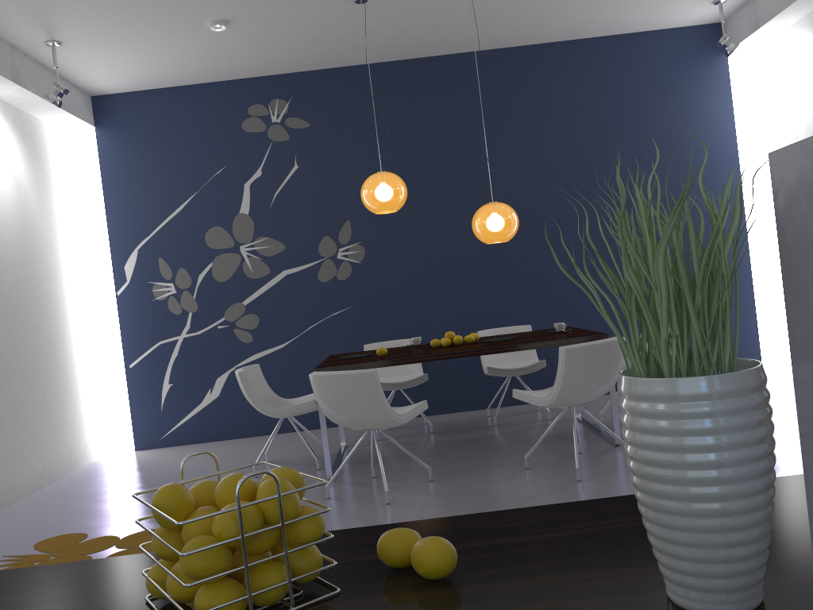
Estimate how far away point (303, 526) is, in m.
0.857
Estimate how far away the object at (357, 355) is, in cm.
535.9
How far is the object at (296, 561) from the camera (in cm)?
89.9
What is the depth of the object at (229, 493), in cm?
89.6
